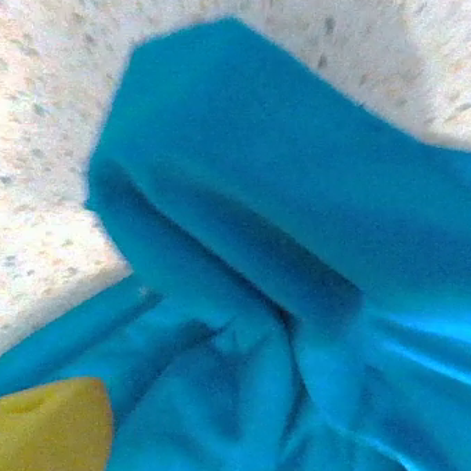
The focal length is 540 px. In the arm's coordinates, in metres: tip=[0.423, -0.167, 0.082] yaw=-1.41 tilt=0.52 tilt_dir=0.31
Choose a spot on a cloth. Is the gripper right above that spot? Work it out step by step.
Cloth: pixel (333, 332)
Where the gripper would land: (335, 347)
Offset right in the picture ≈ 0.000 m
Offset up in the picture ≈ 0.004 m
Picture right, in the arm's axes = (cos(yaw), sin(yaw)) = (cos(-1.41), sin(-1.41)) = (0.160, -0.987)
Picture up, in the arm's axes = (-sin(yaw), cos(yaw)) = (0.987, 0.160)
Move = offset right × picture right + offset up × picture up = 0.000 × (0.160, -0.987) + 0.004 × (0.987, 0.160) = (0.004, 0.001) m
Target = tip + move = (0.423, -0.167) + (0.004, 0.001) = (0.427, -0.166) m
Length of the move = √(0.004² + 0.001²) = 0.004 m
Lined up (within 0.02 m)? 0.004 < 0.02, so yes
